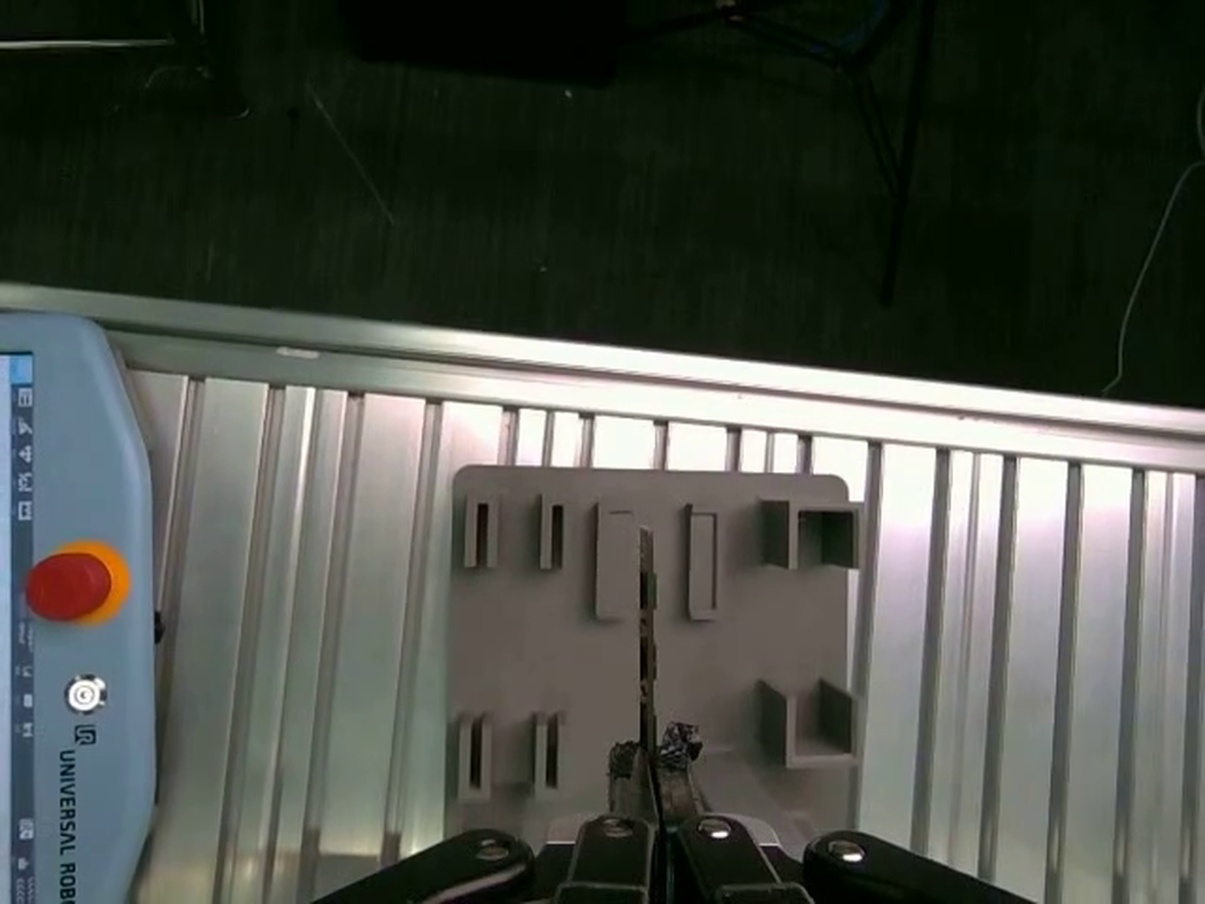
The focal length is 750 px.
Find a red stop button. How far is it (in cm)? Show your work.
Location: (68, 584)
Opposite edges: (69, 552), (69, 620)
Size in the image = 620 - 552 = 68 px
Actual size ≈ 2.9 cm
Distance from the camera = focal length × actual size / size in the image = 750 × 2.9 / 68 = 32.0 cm
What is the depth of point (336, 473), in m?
0.38
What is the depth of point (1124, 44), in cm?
133.2
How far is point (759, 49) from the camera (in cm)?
125.2
